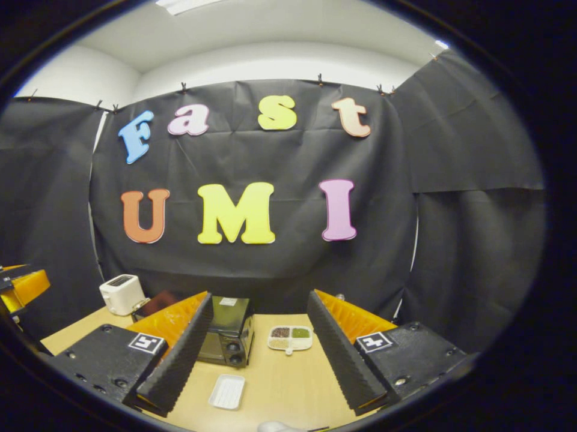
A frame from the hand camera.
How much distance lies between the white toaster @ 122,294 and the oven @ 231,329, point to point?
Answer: Approximately 59.4 cm
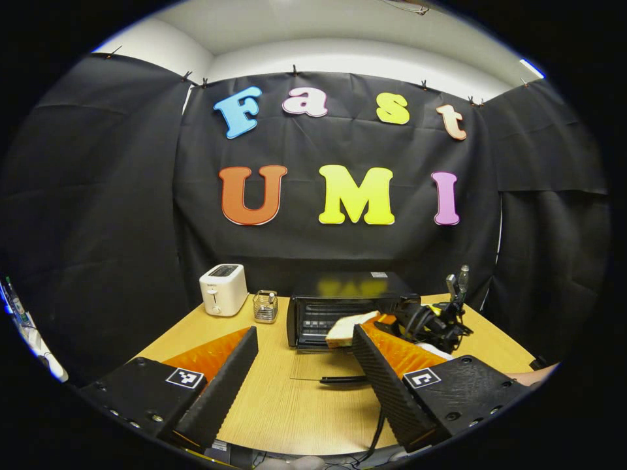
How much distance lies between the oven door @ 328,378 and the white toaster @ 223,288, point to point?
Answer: Approximately 42.0 cm
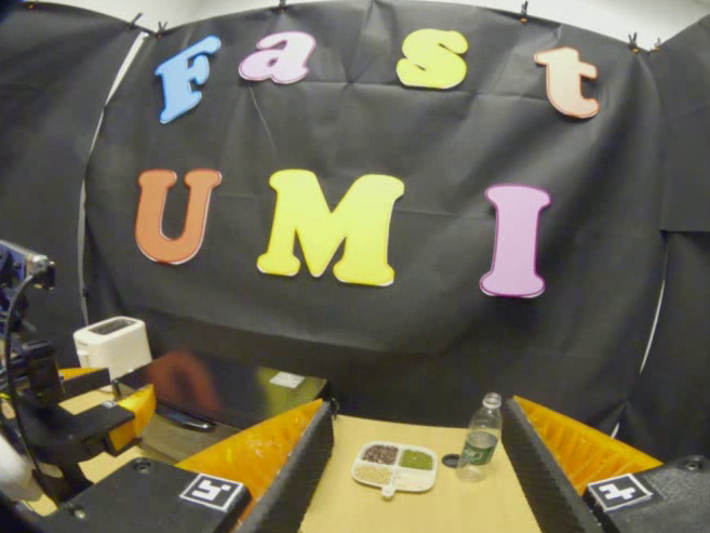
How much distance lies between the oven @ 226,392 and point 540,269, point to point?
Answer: Approximately 73.2 cm
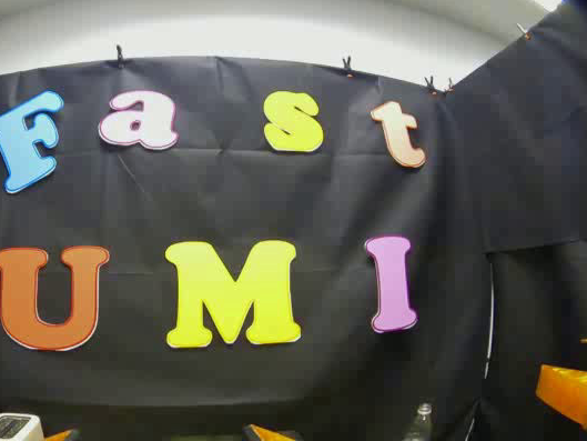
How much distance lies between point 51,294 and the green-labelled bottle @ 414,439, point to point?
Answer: Approximately 88.2 cm
